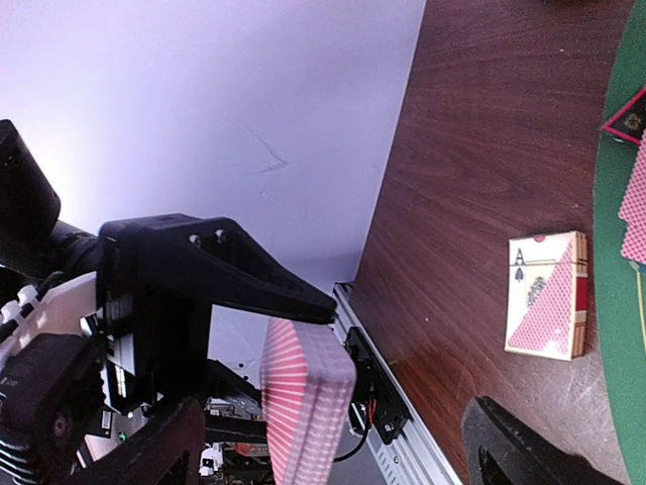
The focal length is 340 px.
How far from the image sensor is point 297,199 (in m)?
0.563

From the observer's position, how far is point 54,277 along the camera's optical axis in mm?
115

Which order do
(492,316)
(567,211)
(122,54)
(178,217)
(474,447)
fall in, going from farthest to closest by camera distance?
(122,54) → (492,316) → (567,211) → (178,217) → (474,447)

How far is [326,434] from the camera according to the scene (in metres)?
0.099

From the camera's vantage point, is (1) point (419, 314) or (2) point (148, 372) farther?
(1) point (419, 314)

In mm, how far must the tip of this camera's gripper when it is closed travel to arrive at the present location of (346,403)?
8

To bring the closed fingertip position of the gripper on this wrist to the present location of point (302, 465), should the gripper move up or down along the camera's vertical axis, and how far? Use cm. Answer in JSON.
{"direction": "down", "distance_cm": 2.5}

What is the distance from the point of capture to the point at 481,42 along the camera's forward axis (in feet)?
1.042

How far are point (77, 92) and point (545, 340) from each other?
2.157ft

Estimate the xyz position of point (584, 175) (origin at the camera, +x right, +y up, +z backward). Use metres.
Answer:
(0.195, 0.049, -0.206)

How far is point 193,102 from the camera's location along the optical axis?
46.1 centimetres

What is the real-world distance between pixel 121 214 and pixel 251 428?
49.4 cm

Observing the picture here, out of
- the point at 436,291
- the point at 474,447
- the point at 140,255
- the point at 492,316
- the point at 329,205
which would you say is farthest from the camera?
the point at 329,205

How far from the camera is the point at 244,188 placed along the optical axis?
0.537 meters

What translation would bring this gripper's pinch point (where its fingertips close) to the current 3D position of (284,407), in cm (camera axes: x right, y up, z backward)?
(-1.8, -0.7, -2.3)

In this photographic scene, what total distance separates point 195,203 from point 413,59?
0.411m

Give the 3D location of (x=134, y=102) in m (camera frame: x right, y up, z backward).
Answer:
(-0.295, 0.209, -0.437)

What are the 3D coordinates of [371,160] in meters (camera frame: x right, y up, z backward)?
(0.073, 0.132, -0.556)

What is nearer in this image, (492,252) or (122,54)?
(492,252)

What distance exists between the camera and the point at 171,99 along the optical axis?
451 millimetres

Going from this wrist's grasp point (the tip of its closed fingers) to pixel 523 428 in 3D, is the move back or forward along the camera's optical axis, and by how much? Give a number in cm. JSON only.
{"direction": "back", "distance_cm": 2.5}

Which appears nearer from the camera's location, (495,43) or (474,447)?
(474,447)

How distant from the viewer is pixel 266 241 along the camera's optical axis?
583 millimetres

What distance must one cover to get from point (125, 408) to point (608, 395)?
0.297 metres

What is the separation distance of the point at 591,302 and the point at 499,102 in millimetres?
212

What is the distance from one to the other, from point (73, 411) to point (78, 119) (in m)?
0.522

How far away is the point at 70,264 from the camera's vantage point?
0.145 meters
